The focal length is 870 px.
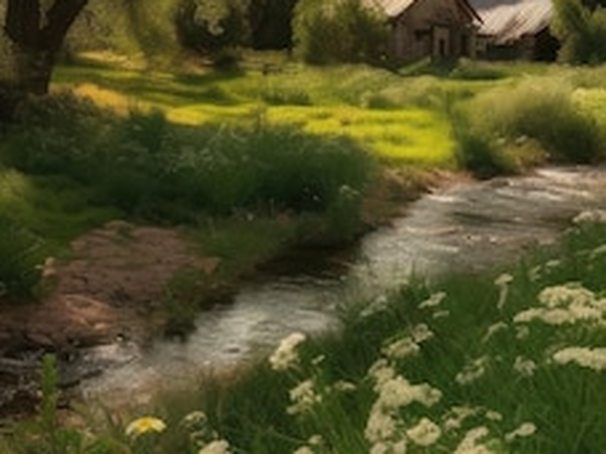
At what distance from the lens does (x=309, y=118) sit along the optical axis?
31.6 metres

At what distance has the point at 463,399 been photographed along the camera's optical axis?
5.19 m

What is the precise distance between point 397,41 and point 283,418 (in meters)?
50.7

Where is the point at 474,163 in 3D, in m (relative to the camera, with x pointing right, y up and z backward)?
(4.78, 1.78, -23.72)

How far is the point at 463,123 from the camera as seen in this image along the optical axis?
25.5 meters

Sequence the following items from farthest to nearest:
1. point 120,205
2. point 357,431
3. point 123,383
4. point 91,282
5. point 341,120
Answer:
1. point 341,120
2. point 120,205
3. point 91,282
4. point 123,383
5. point 357,431

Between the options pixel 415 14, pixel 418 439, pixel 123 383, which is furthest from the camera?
pixel 415 14

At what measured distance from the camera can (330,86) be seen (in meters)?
40.0

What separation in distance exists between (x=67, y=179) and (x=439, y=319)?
1114cm

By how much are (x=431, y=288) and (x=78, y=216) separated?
820 cm

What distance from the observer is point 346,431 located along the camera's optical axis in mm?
4861

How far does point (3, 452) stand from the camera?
20.7 feet

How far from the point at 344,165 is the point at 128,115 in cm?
712

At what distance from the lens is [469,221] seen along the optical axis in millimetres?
17066

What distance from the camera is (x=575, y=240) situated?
920 centimetres

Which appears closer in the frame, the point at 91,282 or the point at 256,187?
the point at 91,282

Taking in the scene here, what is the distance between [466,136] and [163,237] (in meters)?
11.7

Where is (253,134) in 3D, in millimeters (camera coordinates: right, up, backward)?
(-1076, 2162, -20067)

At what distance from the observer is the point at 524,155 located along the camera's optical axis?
24993 mm

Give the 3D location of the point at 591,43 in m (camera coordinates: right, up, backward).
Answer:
(18.17, 11.53, -52.57)

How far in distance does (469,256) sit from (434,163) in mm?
10234

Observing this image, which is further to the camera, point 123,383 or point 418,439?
point 123,383

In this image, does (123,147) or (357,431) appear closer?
(357,431)
